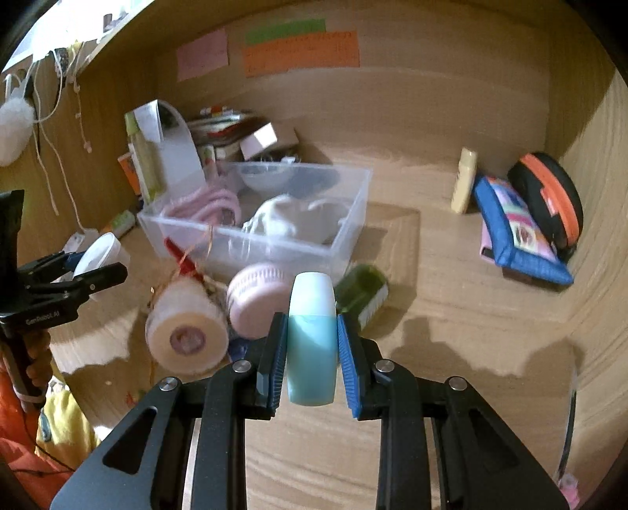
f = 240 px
Operator: Is the sign of range_to(the blue pouch) minus range_to(the cream bottle at (x=465, y=181)) positive or negative?
Robot: negative
Operator: Is a left pan the correct fix for the blue pouch being off-centre?
Robot: no
Operator: If you edit the photo so the white tape roll and the white cap at (x=313, y=294) trade places, would the white tape roll then be on the right or left of the white cap at (x=313, y=294)?
Robot: right
Operator: If someone pokes the left side of the white cap at (x=313, y=294) from the camera's perspective, does it slide closer or farther with respect to the cream bottle at (x=465, y=181)?
Robot: closer
Operator: The blue pouch lands on which side, right or left, if the image is flipped side-to-side?
Robot: left
